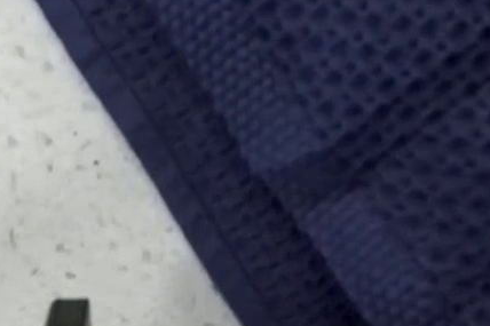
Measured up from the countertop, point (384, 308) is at 1.9 cm.
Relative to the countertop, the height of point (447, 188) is 1.5 cm.
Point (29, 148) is 0.0 cm above the countertop.
